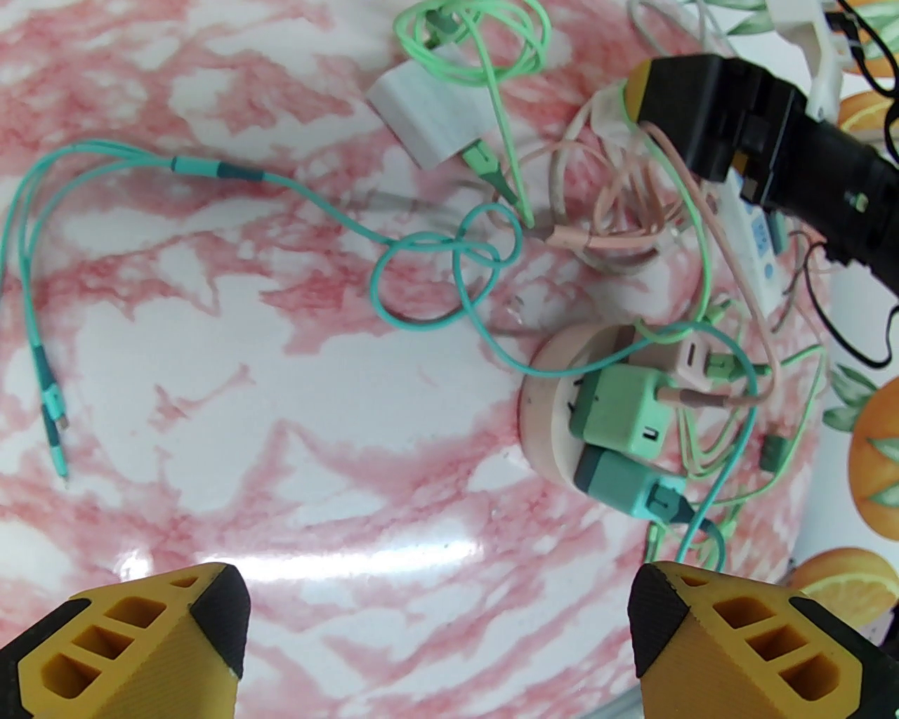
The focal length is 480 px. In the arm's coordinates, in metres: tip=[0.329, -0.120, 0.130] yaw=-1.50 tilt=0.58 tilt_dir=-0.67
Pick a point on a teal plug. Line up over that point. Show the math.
Teal plug: at (619, 480)
Spot straight below the gripper: (297, 447)
Error right in the image ~ 0.139 m
Error up in the image ~ -0.018 m
Image right, in the arm's axes = (cos(yaw), sin(yaw)) = (cos(-1.50), sin(-1.50)) = (0.071, -0.997)
Image up, in the arm's axes = (-sin(yaw), cos(yaw)) = (0.997, 0.071)
Move = error right * image right + error up * image up = 0.139 * (0.071, -0.997) + (-0.018) * (0.997, 0.071) = (-0.008, -0.140) m
New position = tip + move = (0.329, -0.120) + (-0.008, -0.140) = (0.321, -0.260) m
Length of the move = sqrt((-0.008)**2 + (-0.140)**2) = 0.140 m
Lined up already (within 0.02 m)? 0.140 >= 0.02, so no
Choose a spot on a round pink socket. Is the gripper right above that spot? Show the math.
Round pink socket: at (541, 414)
Spot straight below the gripper: (297, 447)
Error right in the image ~ 0.119 m
Error up in the image ~ 0.011 m
Image right, in the arm's axes = (cos(yaw), sin(yaw)) = (cos(-1.50), sin(-1.50)) = (0.071, -0.997)
Image up, in the arm's axes = (-sin(yaw), cos(yaw)) = (0.997, 0.071)
Move = error right * image right + error up * image up = 0.119 * (0.071, -0.997) + 0.011 * (0.997, 0.071) = (0.019, -0.118) m
New position = tip + move = (0.329, -0.120) + (0.019, -0.118) = (0.348, -0.238) m
Length of the move = sqrt(0.019**2 + (-0.118)**2) = 0.120 m
Lined up (within 0.02 m)? 0.120 >= 0.02, so no
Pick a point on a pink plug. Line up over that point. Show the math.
Pink plug: at (692, 358)
Spot straight below the gripper: (297, 447)
Error right in the image ~ 0.171 m
Error up in the image ~ 0.042 m
Image right, in the arm's axes = (cos(yaw), sin(yaw)) = (cos(-1.50), sin(-1.50)) = (0.071, -0.997)
Image up, in the arm's axes = (-sin(yaw), cos(yaw)) = (0.997, 0.071)
Move = error right * image right + error up * image up = 0.171 * (0.071, -0.997) + 0.042 * (0.997, 0.071) = (0.054, -0.168) m
New position = tip + move = (0.329, -0.120) + (0.054, -0.168) = (0.383, -0.288) m
Length of the move = sqrt(0.054**2 + (-0.168)**2) = 0.176 m
Lined up already (within 0.02 m)? 0.176 >= 0.02, so no
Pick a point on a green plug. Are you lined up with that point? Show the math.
Green plug: at (621, 414)
Spot straight below the gripper: (297, 447)
Error right in the image ~ 0.132 m
Error up in the image ~ 0.016 m
Image right, in the arm's axes = (cos(yaw), sin(yaw)) = (cos(-1.50), sin(-1.50)) = (0.071, -0.997)
Image up, in the arm's axes = (-sin(yaw), cos(yaw)) = (0.997, 0.071)
Move = error right * image right + error up * image up = 0.132 * (0.071, -0.997) + 0.016 * (0.997, 0.071) = (0.025, -0.130) m
New position = tip + move = (0.329, -0.120) + (0.025, -0.130) = (0.354, -0.250) m
Length of the move = sqrt(0.025**2 + (-0.130)**2) = 0.132 m
Lined up (within 0.02 m)? 0.132 >= 0.02, so no
